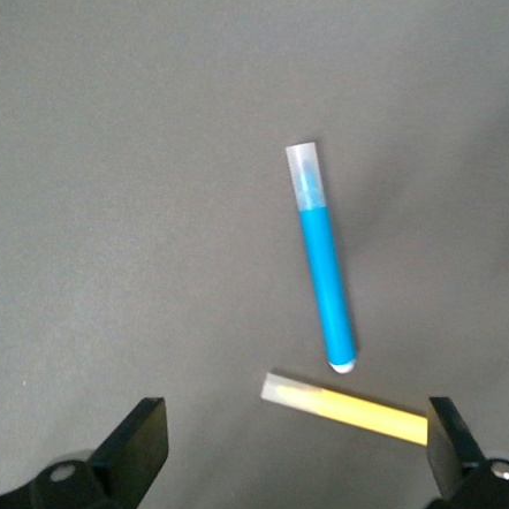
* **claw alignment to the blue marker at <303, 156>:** 0.4 centimetres to the right and 10.4 centimetres up
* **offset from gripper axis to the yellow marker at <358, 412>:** 3.7 centimetres to the right and 4.7 centimetres down
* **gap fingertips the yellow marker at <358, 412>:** 11.7 centimetres
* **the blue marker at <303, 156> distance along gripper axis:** 9.1 centimetres
